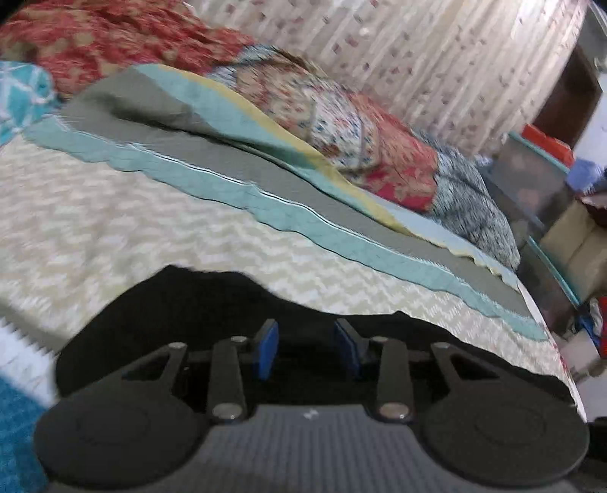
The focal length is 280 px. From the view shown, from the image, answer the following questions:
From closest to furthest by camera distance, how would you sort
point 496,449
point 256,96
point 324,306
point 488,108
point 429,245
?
point 496,449 → point 324,306 → point 256,96 → point 429,245 → point 488,108

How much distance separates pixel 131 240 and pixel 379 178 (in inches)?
21.66

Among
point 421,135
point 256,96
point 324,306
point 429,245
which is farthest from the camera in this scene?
point 421,135

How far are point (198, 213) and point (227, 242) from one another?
59 mm

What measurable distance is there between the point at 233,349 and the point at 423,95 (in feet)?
4.570

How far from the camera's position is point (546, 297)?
747 mm

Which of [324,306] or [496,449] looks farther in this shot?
[324,306]

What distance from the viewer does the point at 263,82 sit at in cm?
60.1

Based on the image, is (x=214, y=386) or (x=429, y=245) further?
(x=429, y=245)

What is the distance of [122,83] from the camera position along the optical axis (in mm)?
409

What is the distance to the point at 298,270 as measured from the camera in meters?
0.349

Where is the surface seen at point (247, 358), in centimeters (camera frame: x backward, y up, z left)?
(-9.2, -3.4, 2.2)

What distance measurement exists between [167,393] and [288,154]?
0.541m

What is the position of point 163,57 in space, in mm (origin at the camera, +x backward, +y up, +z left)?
(-528, 541, 390)

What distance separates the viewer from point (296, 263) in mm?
357

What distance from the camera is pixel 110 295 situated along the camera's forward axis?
194mm

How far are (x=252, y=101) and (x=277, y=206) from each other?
282 millimetres

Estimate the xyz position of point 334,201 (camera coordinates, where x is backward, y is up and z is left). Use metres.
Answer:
(-0.554, 0.118, -0.048)

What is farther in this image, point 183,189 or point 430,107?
point 430,107

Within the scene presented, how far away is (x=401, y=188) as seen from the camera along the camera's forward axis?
664mm

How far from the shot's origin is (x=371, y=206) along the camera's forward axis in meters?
0.584

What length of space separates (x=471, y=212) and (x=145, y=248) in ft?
2.835

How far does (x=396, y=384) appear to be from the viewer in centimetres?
7.0
